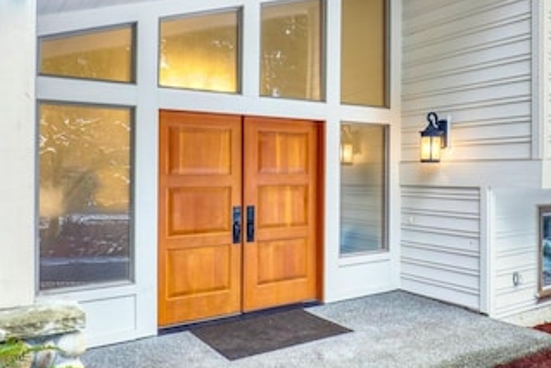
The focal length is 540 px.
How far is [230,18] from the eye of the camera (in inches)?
192

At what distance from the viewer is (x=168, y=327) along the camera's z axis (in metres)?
4.67

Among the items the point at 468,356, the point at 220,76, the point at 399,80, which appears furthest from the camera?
the point at 399,80

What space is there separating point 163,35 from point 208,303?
2321mm

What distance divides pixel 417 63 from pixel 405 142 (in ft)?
2.84

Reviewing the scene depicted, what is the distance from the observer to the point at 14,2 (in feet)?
8.33

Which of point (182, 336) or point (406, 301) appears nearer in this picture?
point (182, 336)

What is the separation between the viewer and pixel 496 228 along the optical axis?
190 inches

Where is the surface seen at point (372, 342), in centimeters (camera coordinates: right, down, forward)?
(77, 122, 420)

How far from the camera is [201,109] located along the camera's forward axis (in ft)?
15.3

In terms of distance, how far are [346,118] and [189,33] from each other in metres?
1.77

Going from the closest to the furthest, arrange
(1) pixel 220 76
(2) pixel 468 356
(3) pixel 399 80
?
(2) pixel 468 356
(1) pixel 220 76
(3) pixel 399 80

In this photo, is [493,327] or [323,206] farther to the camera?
[323,206]

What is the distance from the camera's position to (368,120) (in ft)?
18.3

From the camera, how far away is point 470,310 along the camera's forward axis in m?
4.95

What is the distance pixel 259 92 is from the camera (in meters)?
4.97

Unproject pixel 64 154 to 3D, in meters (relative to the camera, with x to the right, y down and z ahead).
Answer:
(-1.54, -0.23, 4.24)

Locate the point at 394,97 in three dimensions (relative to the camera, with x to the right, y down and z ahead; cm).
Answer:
(132, -95, 571)

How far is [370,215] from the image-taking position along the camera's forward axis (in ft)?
18.7

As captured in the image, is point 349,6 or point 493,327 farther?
point 349,6

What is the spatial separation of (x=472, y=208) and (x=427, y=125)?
0.98 m

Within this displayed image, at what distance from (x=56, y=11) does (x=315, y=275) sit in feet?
10.6

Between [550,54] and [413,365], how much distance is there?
2.81 metres
